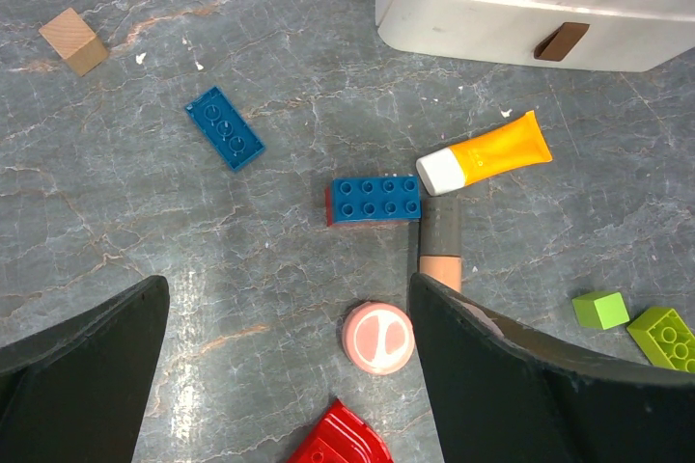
How far away does the wooden cube located at 68,33 sit from the point where this was shot?
Options: 19.0 centimetres | 30.4 centimetres
30.4 centimetres

How far is it, along the gripper's heading, from the fingertips to the white cap?
Options: 17.1 centimetres | 10.9 centimetres
17.1 centimetres

Tell me whether the wooden cube located at 68,33 is left or right of the end effector.
Options: left | right
left

tcp to the pink disc along the approach axis, how far
Options: 6.2 centimetres | 12.0 centimetres | 3.3 centimetres
6.2 centimetres

lateral offset of the pink disc from the gripper fingers?
Options: right: 6.8 centimetres | left: 6.8 centimetres
right: 6.8 centimetres

Figure out whether the white cap lies left or right of the hand.
Options: right | left
right

